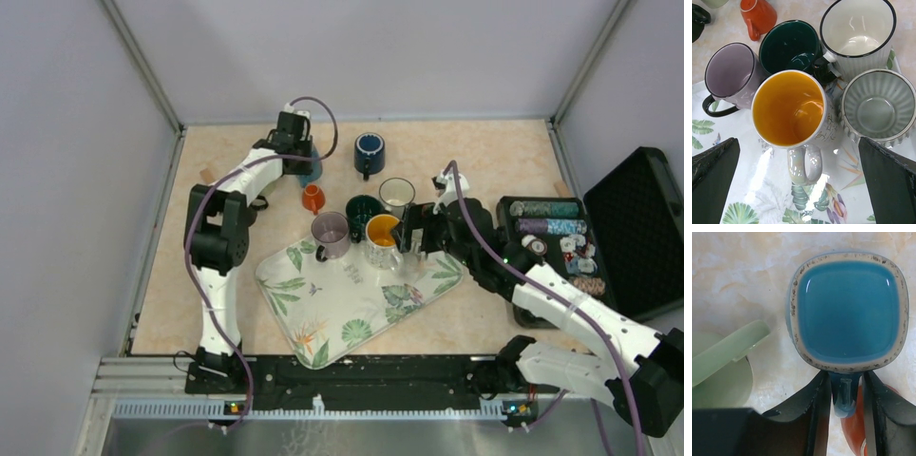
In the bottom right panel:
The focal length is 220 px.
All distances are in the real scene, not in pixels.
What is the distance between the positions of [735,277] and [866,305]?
0.476 feet

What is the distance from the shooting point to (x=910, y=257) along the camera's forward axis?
174 millimetres

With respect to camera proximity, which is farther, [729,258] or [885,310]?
[729,258]

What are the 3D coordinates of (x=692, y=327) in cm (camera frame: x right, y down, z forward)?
(-9.6, -1.5, 21.4)

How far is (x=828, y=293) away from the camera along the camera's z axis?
9.1 centimetres

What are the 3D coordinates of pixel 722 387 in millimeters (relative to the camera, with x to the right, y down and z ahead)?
(-56, 30, 167)

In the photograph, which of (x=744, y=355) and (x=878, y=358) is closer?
(x=878, y=358)

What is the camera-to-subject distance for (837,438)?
212 millimetres

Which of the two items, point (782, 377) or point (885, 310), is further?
point (782, 377)

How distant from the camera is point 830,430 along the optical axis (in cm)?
21.2

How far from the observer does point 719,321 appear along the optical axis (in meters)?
0.210

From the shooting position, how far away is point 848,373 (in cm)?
10.8

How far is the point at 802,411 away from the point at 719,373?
10.8 centimetres

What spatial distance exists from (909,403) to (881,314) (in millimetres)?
39

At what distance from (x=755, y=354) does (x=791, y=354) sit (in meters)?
0.033

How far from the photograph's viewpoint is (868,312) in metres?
0.090

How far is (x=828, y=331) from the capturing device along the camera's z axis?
9.5 cm

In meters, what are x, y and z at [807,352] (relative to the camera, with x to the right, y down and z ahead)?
(0.002, 0.004, 0.099)

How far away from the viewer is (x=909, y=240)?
0.563 feet

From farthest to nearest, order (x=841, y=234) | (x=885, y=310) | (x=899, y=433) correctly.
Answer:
(x=841, y=234) > (x=885, y=310) > (x=899, y=433)

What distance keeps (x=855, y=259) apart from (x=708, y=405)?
12.7cm

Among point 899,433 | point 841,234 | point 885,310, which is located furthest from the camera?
point 841,234

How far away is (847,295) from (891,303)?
19 millimetres
